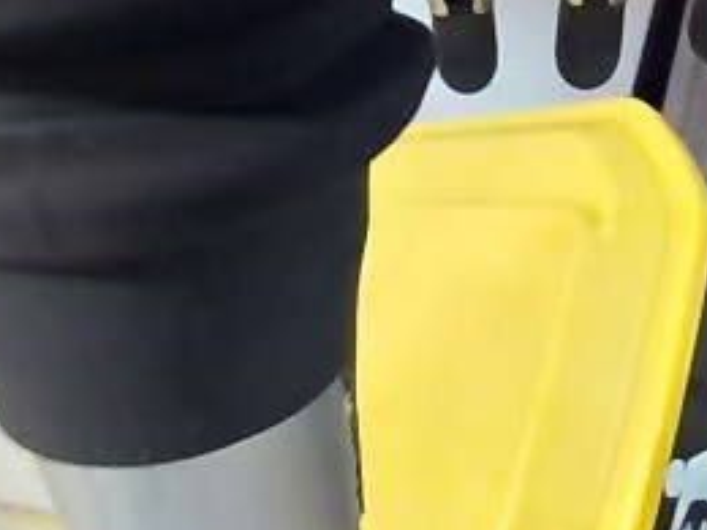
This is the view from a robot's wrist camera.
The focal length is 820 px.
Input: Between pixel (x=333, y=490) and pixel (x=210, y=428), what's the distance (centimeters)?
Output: 1.5 cm
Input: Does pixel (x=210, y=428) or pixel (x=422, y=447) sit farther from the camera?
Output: pixel (x=422, y=447)
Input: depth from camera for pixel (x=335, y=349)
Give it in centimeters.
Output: 7.0 cm
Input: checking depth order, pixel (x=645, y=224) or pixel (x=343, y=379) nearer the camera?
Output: pixel (x=343, y=379)
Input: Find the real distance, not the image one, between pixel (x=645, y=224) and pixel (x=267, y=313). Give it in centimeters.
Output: 27.4 cm
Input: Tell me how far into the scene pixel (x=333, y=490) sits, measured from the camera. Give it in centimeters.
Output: 7.6 cm
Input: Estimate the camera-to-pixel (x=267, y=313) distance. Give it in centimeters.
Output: 6.3 cm
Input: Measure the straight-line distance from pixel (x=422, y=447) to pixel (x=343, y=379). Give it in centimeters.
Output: 28.0 cm
